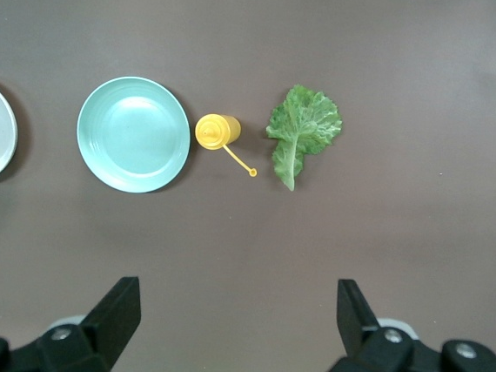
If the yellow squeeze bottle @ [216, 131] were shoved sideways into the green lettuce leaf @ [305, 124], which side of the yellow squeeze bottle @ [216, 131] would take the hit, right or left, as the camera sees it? right
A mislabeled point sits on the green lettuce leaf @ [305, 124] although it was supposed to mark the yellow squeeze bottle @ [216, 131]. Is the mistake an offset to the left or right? right
